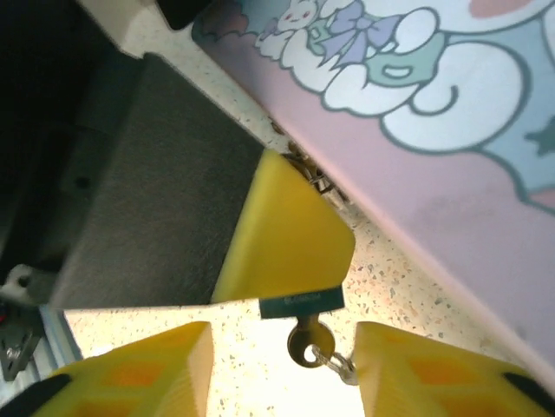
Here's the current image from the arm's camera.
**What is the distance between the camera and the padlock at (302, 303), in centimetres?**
9.2

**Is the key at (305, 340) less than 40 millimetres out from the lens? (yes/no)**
no

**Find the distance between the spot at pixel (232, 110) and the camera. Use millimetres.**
244

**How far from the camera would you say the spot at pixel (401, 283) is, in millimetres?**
152

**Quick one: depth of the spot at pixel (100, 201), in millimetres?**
71

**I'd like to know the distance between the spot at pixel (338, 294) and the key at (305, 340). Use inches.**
0.7

